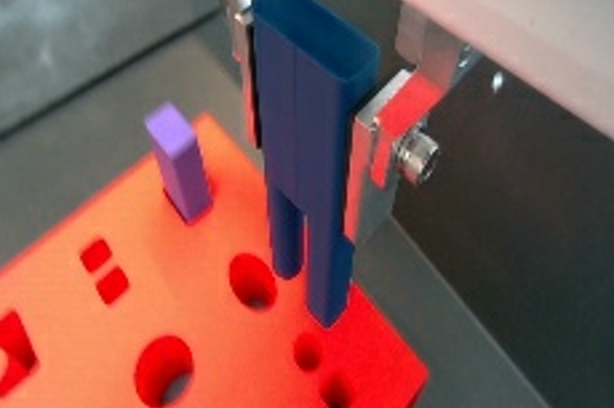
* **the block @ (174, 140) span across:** 1.0 inches
